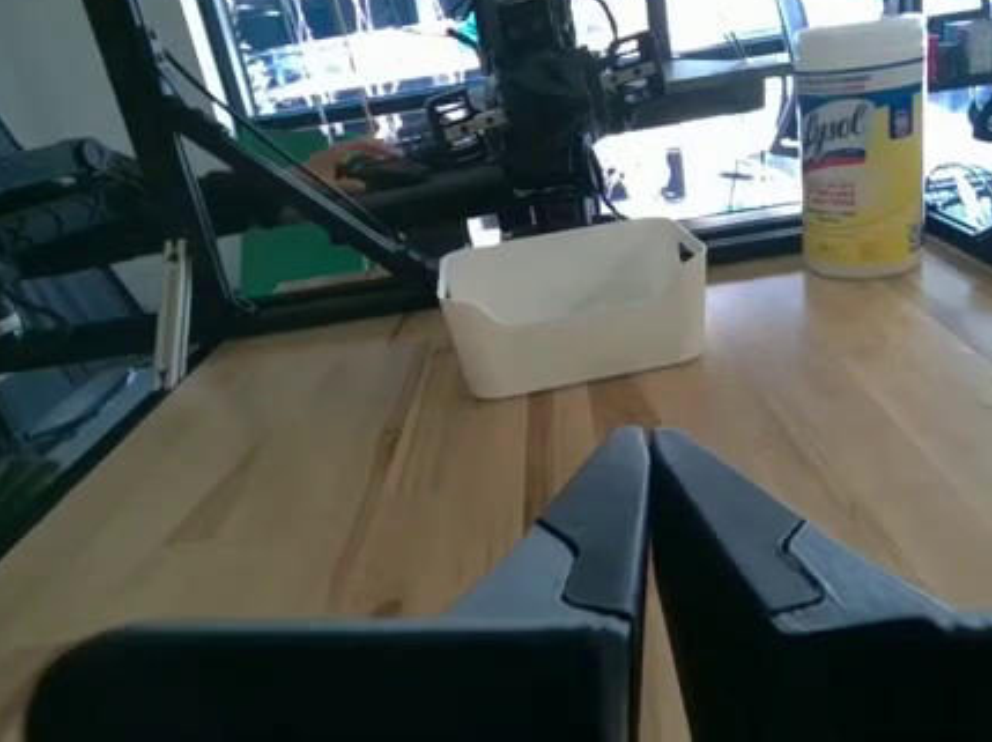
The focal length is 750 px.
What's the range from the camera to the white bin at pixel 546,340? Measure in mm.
I'd say 528 millimeters.

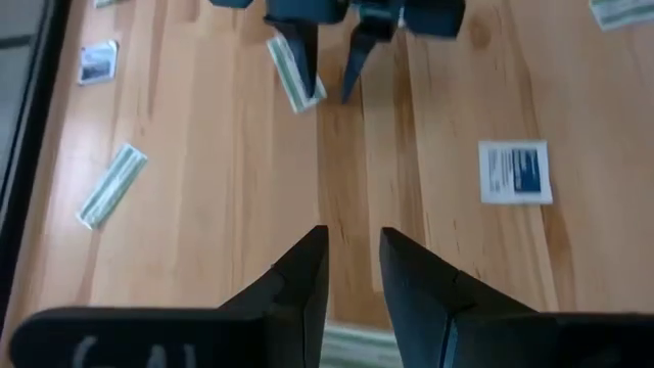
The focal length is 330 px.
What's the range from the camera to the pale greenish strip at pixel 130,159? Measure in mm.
I'd say 345 millimeters.

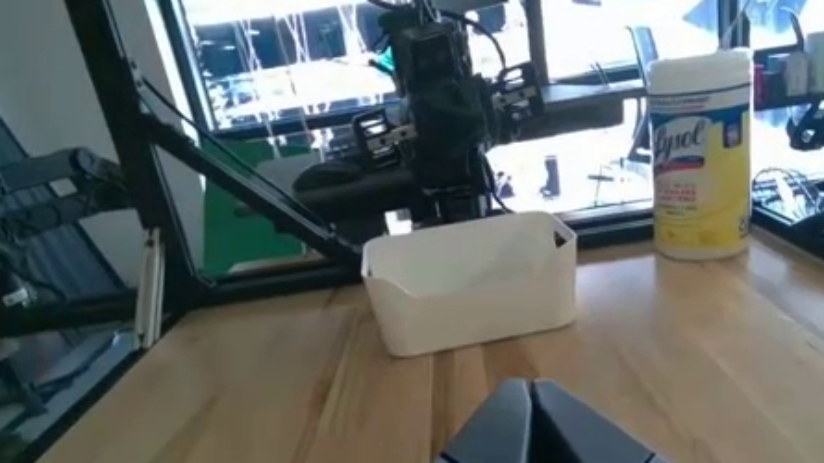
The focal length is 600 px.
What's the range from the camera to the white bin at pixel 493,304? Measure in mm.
I'd say 534 millimeters.

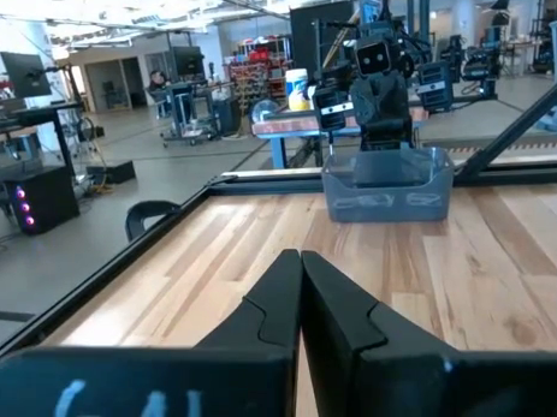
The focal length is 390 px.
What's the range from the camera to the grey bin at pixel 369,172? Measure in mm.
I'd say 720 millimeters.

